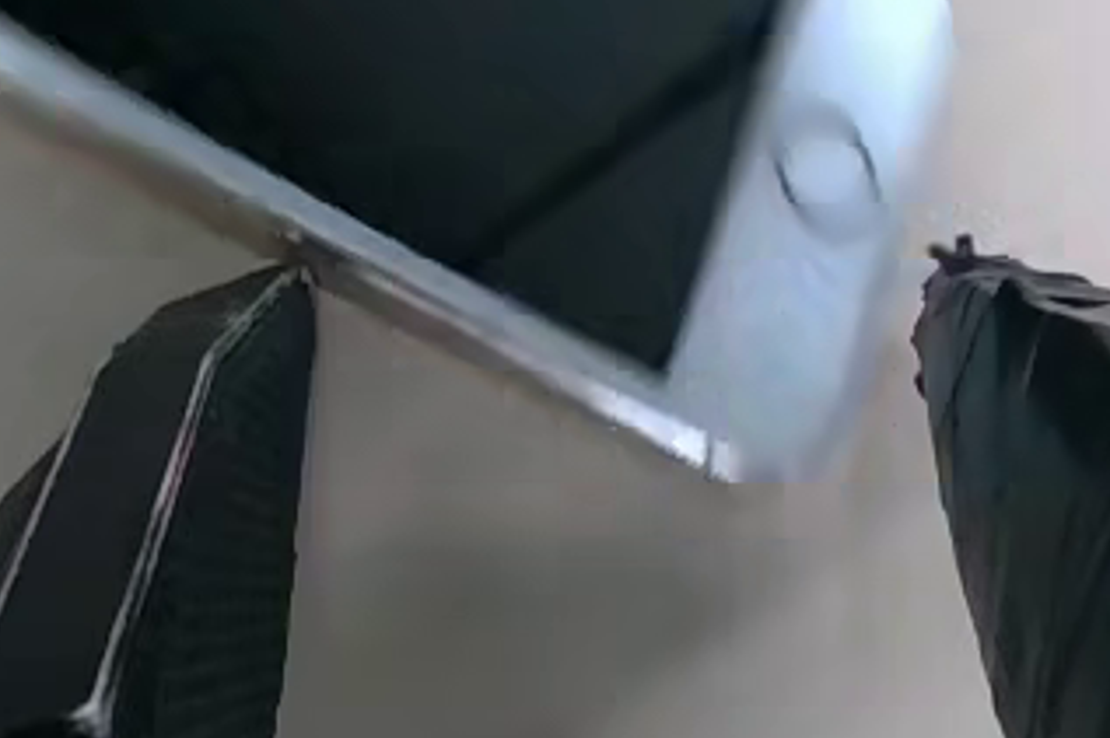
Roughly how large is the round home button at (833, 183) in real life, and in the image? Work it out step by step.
True size ≈ 1.1 cm
Endpoints: (800, 117), (858, 232)
Size in pixels = √((858 − 800)² + (232 − 117)²) = 129 px
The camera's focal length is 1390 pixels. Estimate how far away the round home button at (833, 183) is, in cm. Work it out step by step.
Distance = focal length × true size ÷ size in pixels = 1390 × 1.1 ÷ 129 = 11.9 cm
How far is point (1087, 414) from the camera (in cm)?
7.6
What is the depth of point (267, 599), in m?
0.086
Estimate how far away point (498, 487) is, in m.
0.102
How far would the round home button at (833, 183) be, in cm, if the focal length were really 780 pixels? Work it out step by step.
Distance = focal length × true size ÷ size in pixels = 780 × 1.1 ÷ 129 = 6.7 cm
